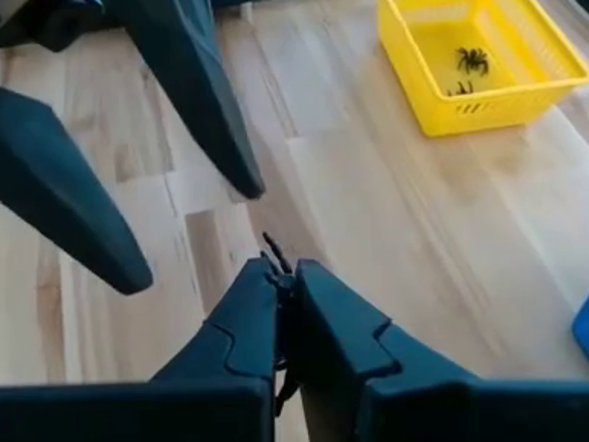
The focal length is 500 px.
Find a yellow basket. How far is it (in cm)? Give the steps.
Pixel: (548, 48)
Edge pixels: (395, 72), (539, 5)
Apparent size = √((539 - 395)² + (72 - 5)²) = 159 px
True size ≈ 11.8 cm
Distance = focal length · true size / apparent size = 500 · 11.8 / 159 = 37.1 cm
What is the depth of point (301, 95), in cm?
41.3
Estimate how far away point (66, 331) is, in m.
0.31
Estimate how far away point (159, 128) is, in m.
0.40
